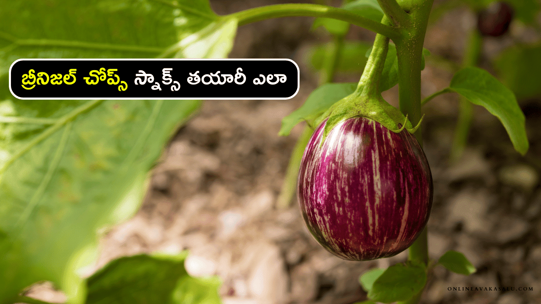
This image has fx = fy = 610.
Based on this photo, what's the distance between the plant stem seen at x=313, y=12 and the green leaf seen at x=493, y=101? Approximately 11.9 centimetres.
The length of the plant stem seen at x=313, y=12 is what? Approximately 8.6 centimetres.
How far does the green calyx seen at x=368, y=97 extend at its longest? Approximately 7.2 centimetres.
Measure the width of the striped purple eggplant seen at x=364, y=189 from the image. Approximately 7.1 centimetres.
